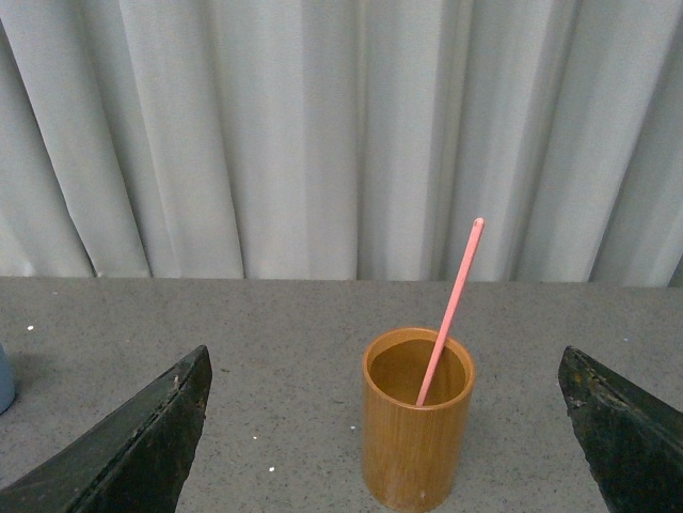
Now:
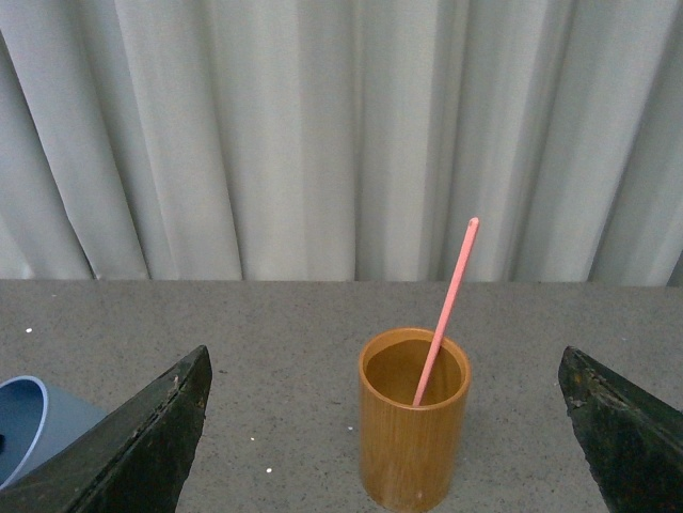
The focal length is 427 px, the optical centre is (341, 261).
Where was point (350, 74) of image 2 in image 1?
[354, 72]
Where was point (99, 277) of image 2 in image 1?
[101, 275]
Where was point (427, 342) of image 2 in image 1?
[431, 342]
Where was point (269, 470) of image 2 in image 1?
[272, 469]
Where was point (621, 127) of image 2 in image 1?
[624, 128]
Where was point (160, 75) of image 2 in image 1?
[163, 72]
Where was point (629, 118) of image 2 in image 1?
[632, 118]
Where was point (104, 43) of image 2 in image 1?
[106, 40]
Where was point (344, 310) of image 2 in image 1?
[345, 309]
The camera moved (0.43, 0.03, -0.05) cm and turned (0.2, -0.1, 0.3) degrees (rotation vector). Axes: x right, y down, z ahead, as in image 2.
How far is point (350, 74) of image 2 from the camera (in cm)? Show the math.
Same point in image 1: (354, 72)
Lens distortion: small
Without the rotation = (354, 72) rotated by (-0.2, 0.1, -0.3) degrees = (354, 74)
Parallax in x = 354 − 350 = 4 px, too small to triangulate
Depth ≈ 50.8 cm
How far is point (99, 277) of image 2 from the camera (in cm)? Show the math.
Same point in image 1: (101, 275)
Lens distortion: small
Without the rotation = (101, 275) rotated by (-0.2, 0.1, -0.3) degrees = (102, 278)
Parallax in x = 102 − 99 = 3 px, too small to triangulate
Depth ≈ 64.3 cm
